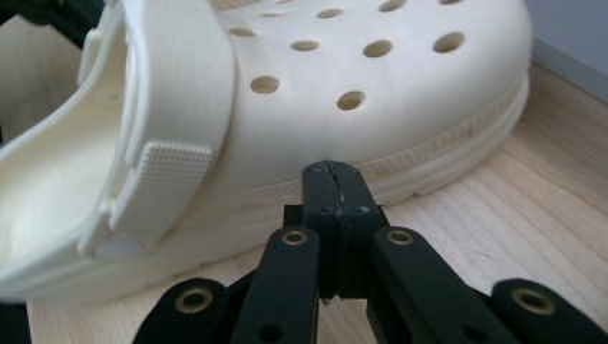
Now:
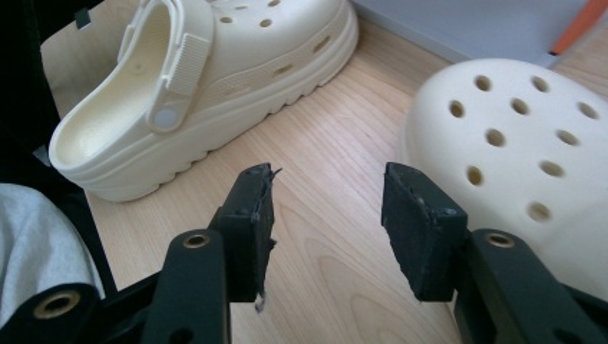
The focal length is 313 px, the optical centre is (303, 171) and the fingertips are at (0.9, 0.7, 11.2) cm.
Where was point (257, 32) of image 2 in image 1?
[329, 120]
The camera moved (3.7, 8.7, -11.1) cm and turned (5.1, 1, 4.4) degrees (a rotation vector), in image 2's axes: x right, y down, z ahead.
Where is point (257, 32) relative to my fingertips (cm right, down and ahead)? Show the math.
Same point in image 1: (329, 120)
Lens distortion: small
With the camera's turn undone = (329, 120) rotated by (-5.1, -1, -4.4) degrees = (320, 147)
Disparity in y = 147 - 32 = 115 px
Pixels from centre = 147 - 171 = -24 px
Depth = (focal length * move down - pixels from centre * move ahead) / disparity = (313 * 8.7 - (-24) * (-11.1)) / 115 = (2723.1 - 266.4) / 115 = 2456.7 / 115 = 21.4 cm
Right of the camera = (x - centre x) * depth / focal length = (257 - 303) * 21.4 / 313 = -3.1 cm
Down from the camera = (y - centre y) * depth / focal length = (32 - 171) * 21.4 / 313 = -9.5 cm
From the fingertips = (right, down, depth) - fingertips = (-3.1, -9.5, 21.4) - (0.9, 0.7, 11.2) = (-4.0, -10.2, 10.2) cm
Would the fingertips close on that exact spot? no
